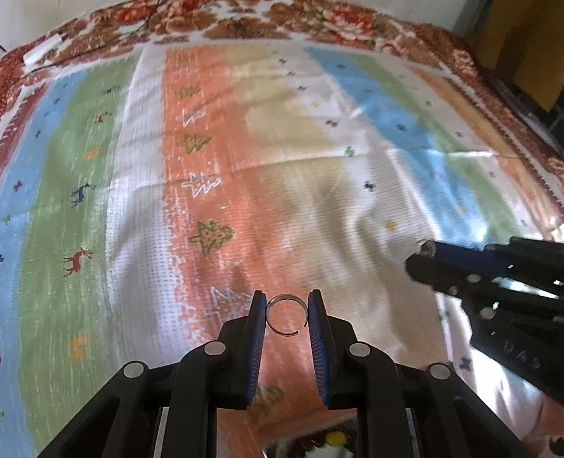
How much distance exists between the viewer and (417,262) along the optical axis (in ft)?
0.48

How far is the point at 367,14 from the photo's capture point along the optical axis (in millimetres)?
684

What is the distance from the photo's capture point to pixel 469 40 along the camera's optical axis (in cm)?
72.9

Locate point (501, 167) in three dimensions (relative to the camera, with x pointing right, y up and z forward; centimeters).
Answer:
(48.9, 14.1, 43.3)

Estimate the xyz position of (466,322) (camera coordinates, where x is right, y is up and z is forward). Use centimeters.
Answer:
(19.6, -9.9, 22.1)

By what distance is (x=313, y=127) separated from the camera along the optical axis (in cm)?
35.2

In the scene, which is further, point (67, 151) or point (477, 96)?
point (477, 96)

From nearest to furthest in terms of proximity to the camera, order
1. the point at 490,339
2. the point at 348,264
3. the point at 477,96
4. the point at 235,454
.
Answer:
the point at 490,339
the point at 235,454
the point at 348,264
the point at 477,96

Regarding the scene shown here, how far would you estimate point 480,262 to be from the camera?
0.413 ft

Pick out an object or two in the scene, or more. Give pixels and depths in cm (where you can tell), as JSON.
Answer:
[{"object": "thin silver ring", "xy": [287, 314]}, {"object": "striped bedspread", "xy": [308, 192], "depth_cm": 29.1}]

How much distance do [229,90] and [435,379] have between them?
43.7cm

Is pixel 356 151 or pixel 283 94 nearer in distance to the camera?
pixel 356 151

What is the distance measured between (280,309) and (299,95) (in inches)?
13.44

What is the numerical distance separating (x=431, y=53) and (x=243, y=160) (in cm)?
96.9

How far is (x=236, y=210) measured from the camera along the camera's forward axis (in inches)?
10.49

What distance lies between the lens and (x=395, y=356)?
206 mm

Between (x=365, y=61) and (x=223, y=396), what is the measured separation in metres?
0.74

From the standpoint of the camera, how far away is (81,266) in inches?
7.85
